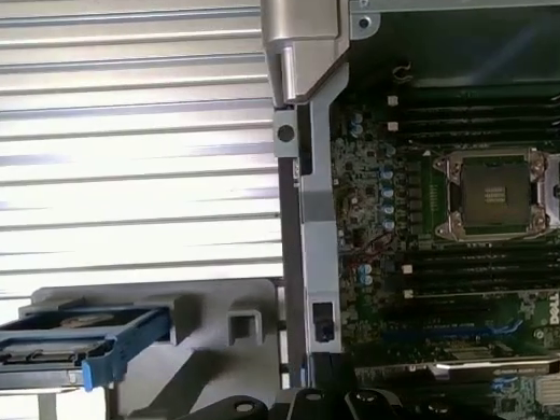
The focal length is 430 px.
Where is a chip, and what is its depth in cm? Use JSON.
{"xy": [497, 190], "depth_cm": 35.4}
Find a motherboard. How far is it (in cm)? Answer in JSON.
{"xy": [489, 211], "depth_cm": 35.5}
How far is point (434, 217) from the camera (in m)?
0.35
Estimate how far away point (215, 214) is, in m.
0.38
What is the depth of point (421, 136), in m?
0.35
